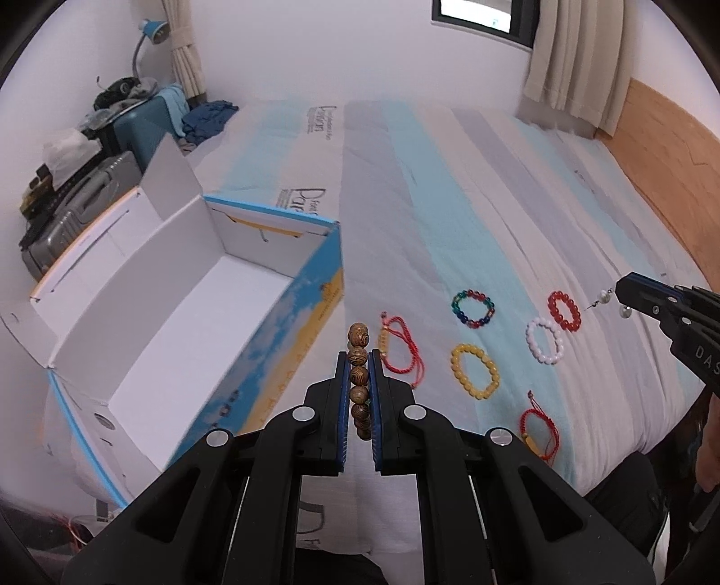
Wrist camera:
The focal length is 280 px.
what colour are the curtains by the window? the curtains are beige.
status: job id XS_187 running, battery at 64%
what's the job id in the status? the job id is XS_187.
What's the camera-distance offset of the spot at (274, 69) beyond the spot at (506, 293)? 43.1cm
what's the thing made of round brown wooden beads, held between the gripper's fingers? it's a wooden bead bracelet.
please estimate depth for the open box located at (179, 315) 35.3cm
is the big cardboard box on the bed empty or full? empty
